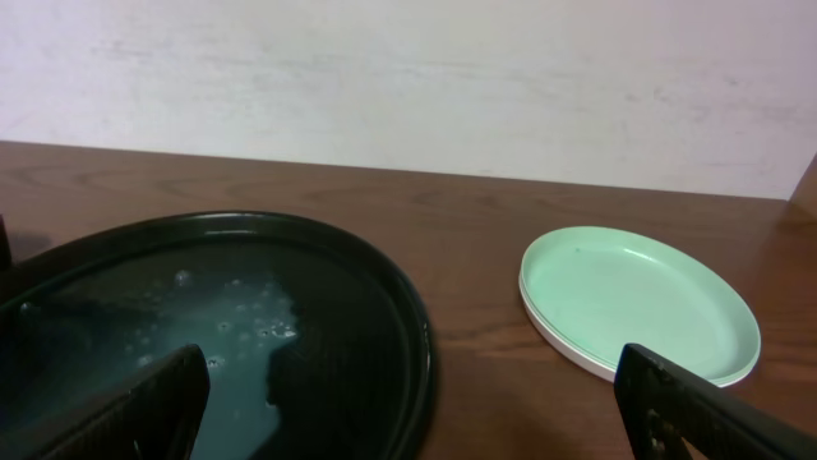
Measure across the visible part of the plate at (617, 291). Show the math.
True size: about 18.2 cm
Opposite edges: (523, 299), (750, 312)
Size in the image = sqrt((750 - 523)^2 + (312 - 299)^2) = 227 px
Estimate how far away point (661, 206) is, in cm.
57.2
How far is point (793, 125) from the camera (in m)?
0.558
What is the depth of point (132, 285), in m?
0.361
